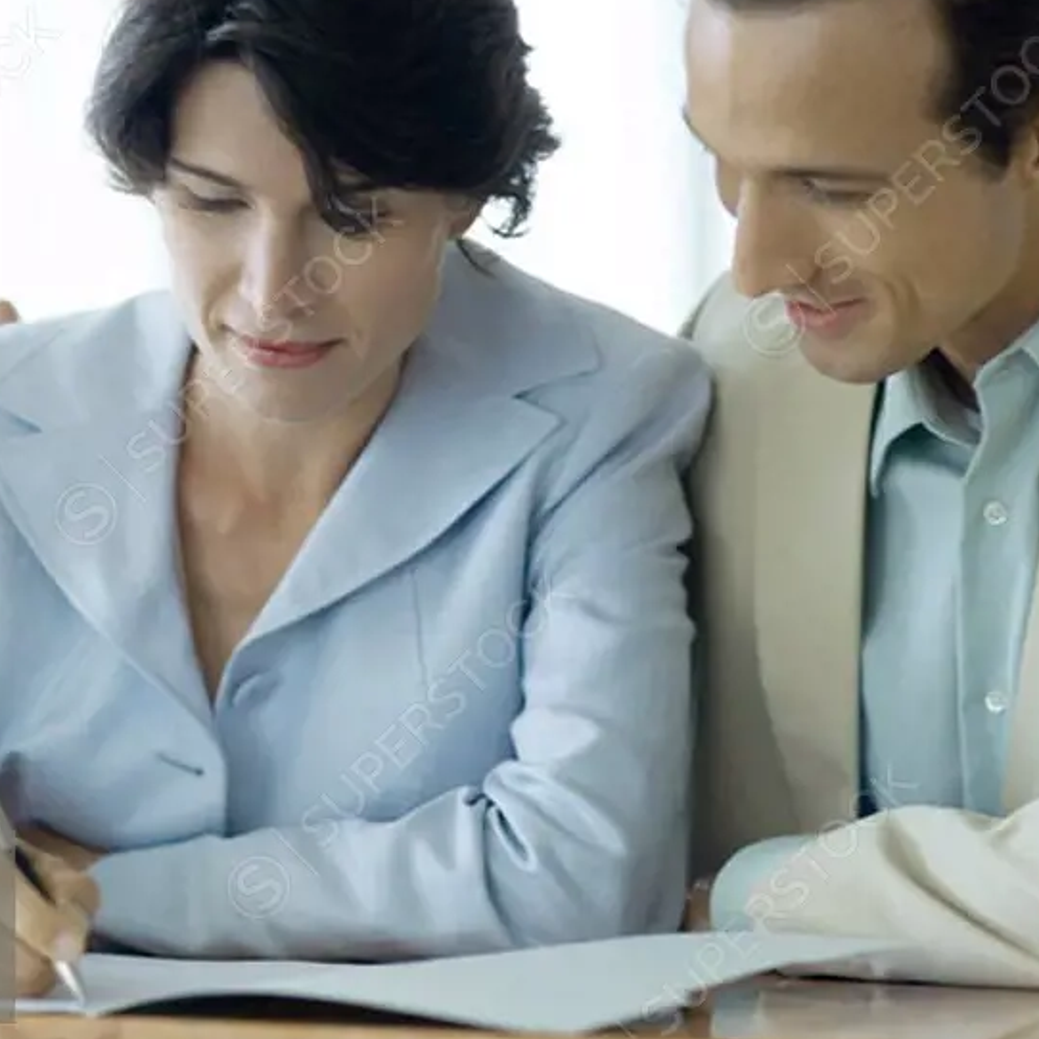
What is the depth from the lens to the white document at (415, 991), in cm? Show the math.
Edges: (81, 985), (864, 963)
True size across the line of sight ~ 30.4 cm
Size in the image = sqrt((864 - 81)**2 + (985 - 963)**2) = 783 px
Focal length ~ 5390 px
Distance from the camera = focal length * true size / size in the image = 5390 * 30.4 / 783 = 209.3 cm
